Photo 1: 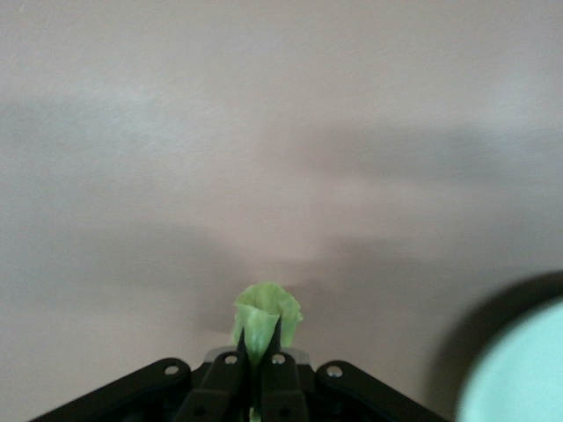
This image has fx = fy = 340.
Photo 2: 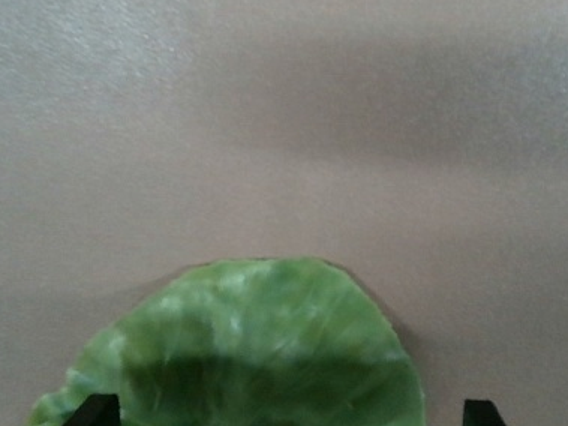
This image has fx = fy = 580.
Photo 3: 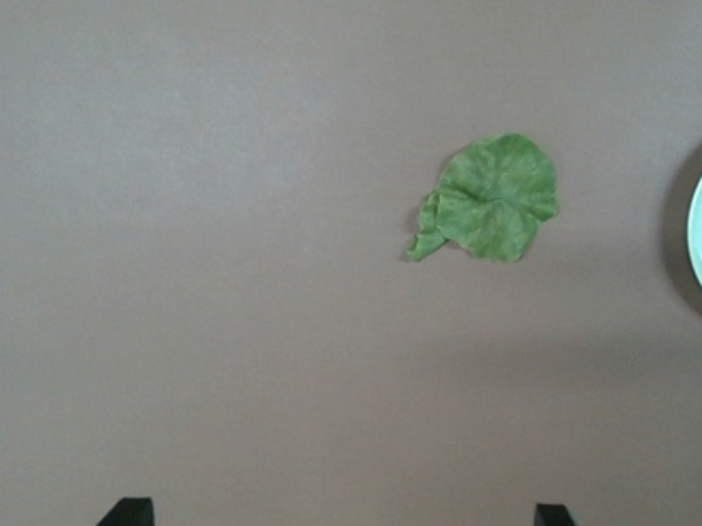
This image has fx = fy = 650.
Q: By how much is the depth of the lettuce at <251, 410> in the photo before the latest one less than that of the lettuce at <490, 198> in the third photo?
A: 404 mm
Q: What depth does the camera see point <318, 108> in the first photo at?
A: About 206 mm
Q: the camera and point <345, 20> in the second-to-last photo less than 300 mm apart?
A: Yep
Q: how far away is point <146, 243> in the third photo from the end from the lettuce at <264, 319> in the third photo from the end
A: About 123 mm
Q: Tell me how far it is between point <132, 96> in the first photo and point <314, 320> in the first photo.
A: About 189 mm
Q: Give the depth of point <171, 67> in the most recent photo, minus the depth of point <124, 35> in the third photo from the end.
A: 385 mm
